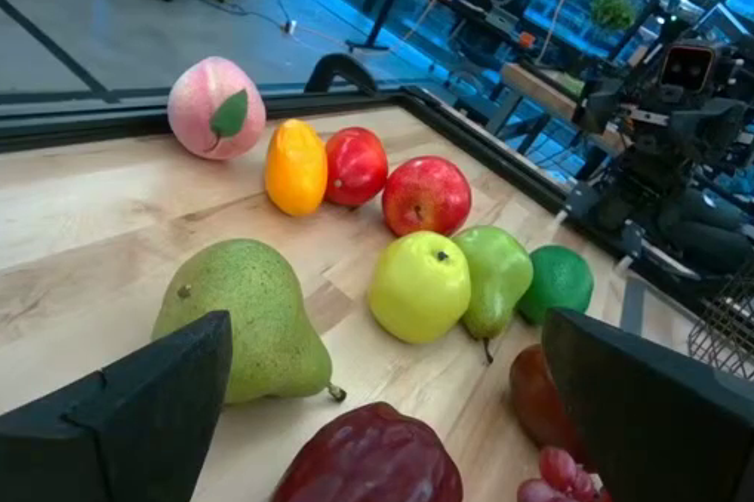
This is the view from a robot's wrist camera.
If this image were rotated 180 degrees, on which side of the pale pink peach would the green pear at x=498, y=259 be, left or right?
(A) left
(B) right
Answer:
A
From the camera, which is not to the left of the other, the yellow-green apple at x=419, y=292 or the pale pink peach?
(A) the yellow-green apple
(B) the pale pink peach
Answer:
A
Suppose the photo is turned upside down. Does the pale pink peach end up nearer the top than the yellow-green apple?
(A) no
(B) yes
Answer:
A
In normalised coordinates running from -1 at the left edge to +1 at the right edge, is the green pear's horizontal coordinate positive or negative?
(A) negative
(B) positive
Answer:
B
